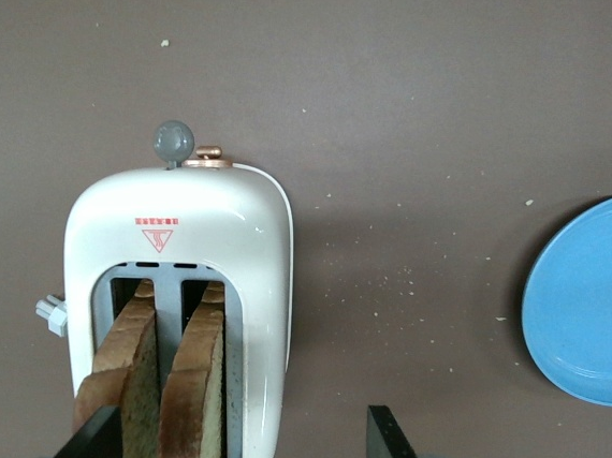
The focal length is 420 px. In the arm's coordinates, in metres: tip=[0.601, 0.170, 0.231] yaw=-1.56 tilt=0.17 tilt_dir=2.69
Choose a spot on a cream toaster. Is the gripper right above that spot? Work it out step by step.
Cream toaster: at (183, 275)
Where the gripper would land: (264, 334)
Offset right in the image ≈ -0.046 m
Offset up in the image ≈ 0.034 m
Image right, in the arm's axes = (cos(yaw), sin(yaw)) = (cos(-1.56), sin(-1.56)) = (0.011, -1.000)
Image up, in the arm's axes = (-sin(yaw), cos(yaw)) = (1.000, 0.011)
Move = offset right × image right + offset up × image up = -0.046 × (0.011, -1.000) + 0.034 × (1.000, 0.011) = (0.033, 0.046) m
Goal = tip + move = (0.601, 0.170) + (0.033, 0.046) = (0.634, 0.216) m
Distance to move = √(0.033² + 0.046²) = 0.057 m
Lined up (within 0.02 m)? 0.057 ≥ 0.02, so no
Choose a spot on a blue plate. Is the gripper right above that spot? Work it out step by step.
Blue plate: at (574, 307)
Where the gripper would land: (264, 334)
Offset right in the image ≈ 0.271 m
Offset up in the image ≈ -0.041 m (as if seen from straight overhead; perspective puts the point's pixel above the landing spot)
Image right, in the arm's axes = (cos(yaw), sin(yaw)) = (cos(-1.56), sin(-1.56)) = (0.011, -1.000)
Image up, in the arm's axes = (-sin(yaw), cos(yaw)) = (1.000, 0.011)
Move = offset right × image right + offset up × image up = 0.271 × (0.011, -1.000) + (-0.041) × (1.000, 0.011) = (-0.038, -0.271) m
Goal = tip + move = (0.601, 0.170) + (-0.038, -0.271) = (0.563, -0.101) m
Distance to move = √((-0.038)² + (-0.271)²) = 0.274 m
Lined up (within 0.02 m)? 0.274 ≥ 0.02, so no
